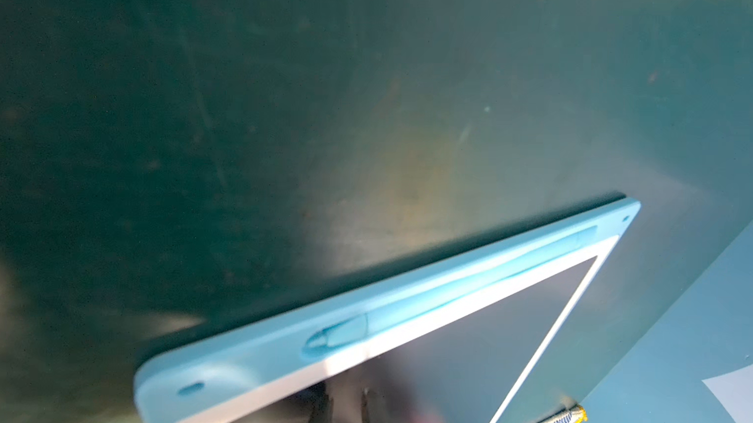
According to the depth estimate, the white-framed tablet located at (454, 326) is 0.113 meters from the camera.
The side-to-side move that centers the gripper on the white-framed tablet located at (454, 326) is 0.036 meters to the right.
